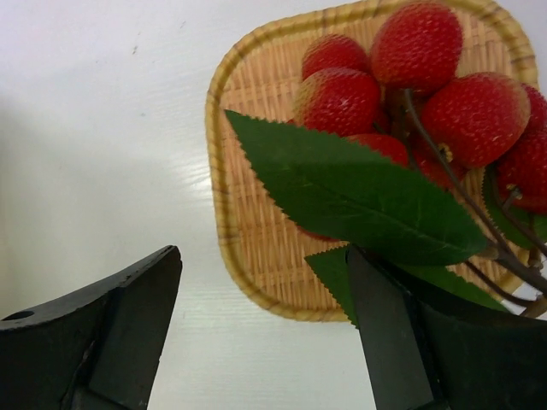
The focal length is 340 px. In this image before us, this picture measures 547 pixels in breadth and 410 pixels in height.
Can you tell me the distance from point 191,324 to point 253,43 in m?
0.214

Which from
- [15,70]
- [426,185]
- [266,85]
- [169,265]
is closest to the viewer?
[426,185]

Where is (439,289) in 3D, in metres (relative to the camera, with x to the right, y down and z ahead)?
(0.045, 0.023, 0.092)

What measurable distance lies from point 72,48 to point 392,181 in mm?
293

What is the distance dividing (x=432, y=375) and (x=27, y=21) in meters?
0.372

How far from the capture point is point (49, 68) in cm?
27.9

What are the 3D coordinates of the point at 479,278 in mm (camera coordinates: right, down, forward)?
(123, 43, 202)

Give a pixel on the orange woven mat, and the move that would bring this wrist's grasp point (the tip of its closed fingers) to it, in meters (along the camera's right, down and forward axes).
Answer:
(256,231), offset (-0.008, -0.003, 0.086)

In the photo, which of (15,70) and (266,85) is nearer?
(266,85)

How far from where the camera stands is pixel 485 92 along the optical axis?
141 millimetres

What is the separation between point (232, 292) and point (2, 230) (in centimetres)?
22.8

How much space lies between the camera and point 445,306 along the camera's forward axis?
78 millimetres

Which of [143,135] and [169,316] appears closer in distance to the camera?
[169,316]

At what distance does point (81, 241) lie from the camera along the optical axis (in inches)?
11.38

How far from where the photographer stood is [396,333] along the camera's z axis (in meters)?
0.091

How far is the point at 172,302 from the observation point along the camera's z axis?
13.5cm

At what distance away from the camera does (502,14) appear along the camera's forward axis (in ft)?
0.619

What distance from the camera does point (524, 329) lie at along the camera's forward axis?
0.145 ft
